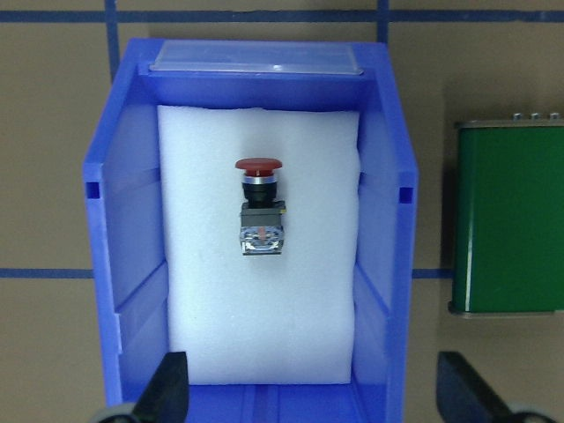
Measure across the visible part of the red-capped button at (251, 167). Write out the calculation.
True size ≈ 3.5 cm
Endpoints: (236, 167), (278, 167)
Apparent size = 278 - 236 = 42 px
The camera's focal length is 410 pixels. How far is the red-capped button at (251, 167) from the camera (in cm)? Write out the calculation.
Distance from the camera = focal length * true size / apparent size = 410 * 3.5 / 42 = 34.2 cm
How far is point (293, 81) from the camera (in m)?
0.31
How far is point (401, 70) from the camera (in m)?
0.37
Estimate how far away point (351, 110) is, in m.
0.34
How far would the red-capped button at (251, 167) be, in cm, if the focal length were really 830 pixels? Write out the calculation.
Distance from the camera = focal length * true size / apparent size = 830 * 3.5 / 42 = 69.2 cm
